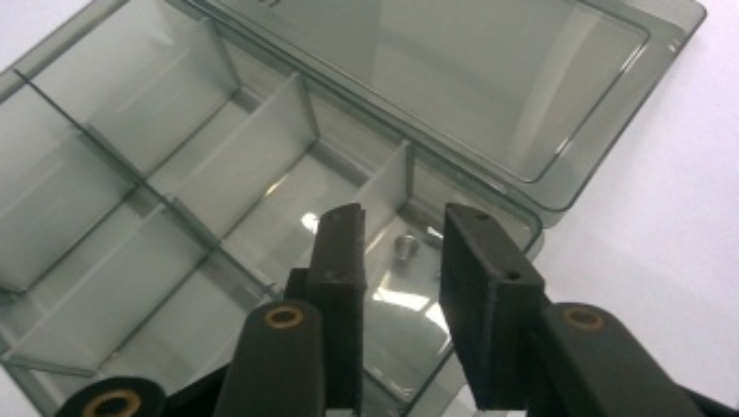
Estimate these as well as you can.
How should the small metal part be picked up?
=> Grip it gently between the fingertips, clear of the dividers.
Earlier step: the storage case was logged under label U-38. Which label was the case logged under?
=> The case was logged under label U-38.
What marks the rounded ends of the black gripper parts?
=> They have brass-coloured rings set into them.
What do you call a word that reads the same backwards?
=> It is called a palindrome.
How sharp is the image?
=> Slightly soft and grainy.
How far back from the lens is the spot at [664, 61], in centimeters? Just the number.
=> 20.0
